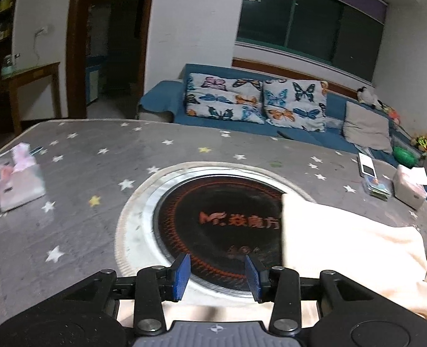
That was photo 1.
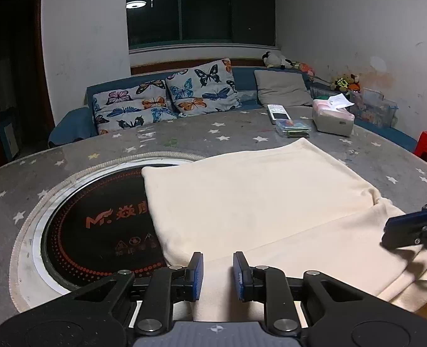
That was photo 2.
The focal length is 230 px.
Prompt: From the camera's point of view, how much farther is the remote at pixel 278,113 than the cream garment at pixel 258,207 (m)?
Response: The offset in depth of the remote at pixel 278,113 relative to the cream garment at pixel 258,207 is 0.32 meters.

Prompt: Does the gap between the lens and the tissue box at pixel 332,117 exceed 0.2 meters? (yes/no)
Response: yes

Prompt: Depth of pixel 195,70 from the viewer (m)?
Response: Measured from the camera, pixel 195,70 is 1.88 meters away.

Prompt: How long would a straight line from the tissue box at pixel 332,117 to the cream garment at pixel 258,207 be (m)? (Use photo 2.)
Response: The straight-line distance between the tissue box at pixel 332,117 and the cream garment at pixel 258,207 is 0.35 meters.

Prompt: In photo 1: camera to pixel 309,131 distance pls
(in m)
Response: Measured from the camera, pixel 309,131 is 1.86 meters away.

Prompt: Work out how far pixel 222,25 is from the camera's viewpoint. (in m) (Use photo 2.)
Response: The distance between the camera and pixel 222,25 comes out to 2.60 meters.

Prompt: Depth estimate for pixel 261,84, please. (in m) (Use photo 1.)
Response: Pixel 261,84 is at a depth of 1.87 meters.

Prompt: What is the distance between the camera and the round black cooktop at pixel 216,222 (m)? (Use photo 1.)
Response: From where the picture was taken, the round black cooktop at pixel 216,222 is about 0.31 meters away.

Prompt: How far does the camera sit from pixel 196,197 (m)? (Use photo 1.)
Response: The photo places pixel 196,197 at a depth of 0.35 meters.

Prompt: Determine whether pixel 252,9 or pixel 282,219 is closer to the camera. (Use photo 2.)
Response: Depth-wise, of pixel 252,9 and pixel 282,219, the nearer is pixel 282,219.

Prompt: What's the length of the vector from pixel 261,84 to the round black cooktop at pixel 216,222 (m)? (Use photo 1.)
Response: The distance separating pixel 261,84 and the round black cooktop at pixel 216,222 is roughly 1.82 meters.

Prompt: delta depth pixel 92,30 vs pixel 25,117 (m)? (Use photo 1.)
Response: The depth of pixel 92,30 exceeds that of pixel 25,117 by 0.94 meters.

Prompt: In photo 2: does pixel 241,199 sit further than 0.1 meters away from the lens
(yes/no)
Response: yes

